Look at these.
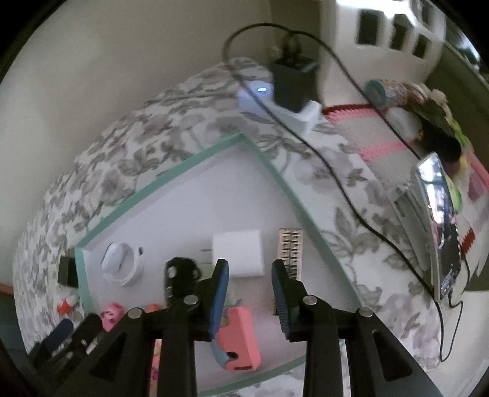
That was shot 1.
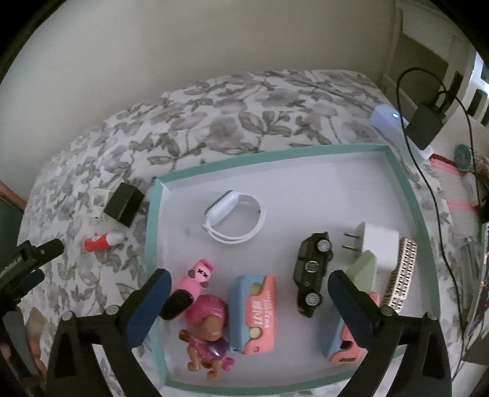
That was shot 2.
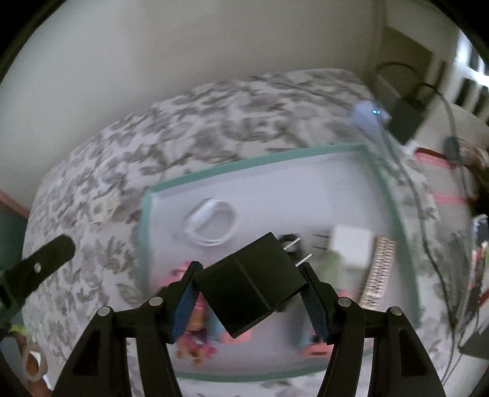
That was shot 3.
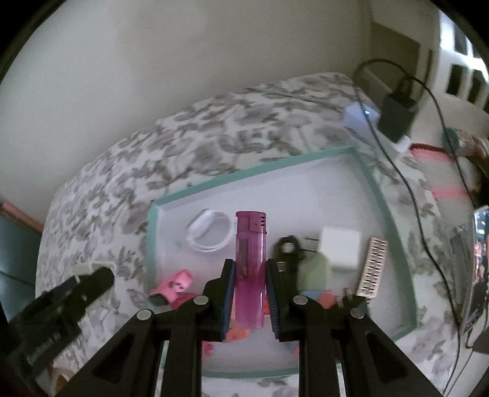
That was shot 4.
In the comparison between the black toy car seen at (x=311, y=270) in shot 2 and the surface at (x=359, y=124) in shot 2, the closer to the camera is the black toy car seen at (x=311, y=270) in shot 2.
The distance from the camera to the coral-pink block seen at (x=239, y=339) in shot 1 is 13.1 centimetres.
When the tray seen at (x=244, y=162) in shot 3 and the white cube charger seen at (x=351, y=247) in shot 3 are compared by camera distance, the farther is the tray.
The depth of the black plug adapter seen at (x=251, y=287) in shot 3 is 8.9 centimetres.
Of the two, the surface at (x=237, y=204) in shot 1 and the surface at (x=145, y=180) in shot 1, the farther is the surface at (x=145, y=180) in shot 1.
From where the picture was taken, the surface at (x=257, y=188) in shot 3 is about 22.5 centimetres away.
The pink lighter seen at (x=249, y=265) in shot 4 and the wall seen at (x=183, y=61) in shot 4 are 47.8 centimetres apart.
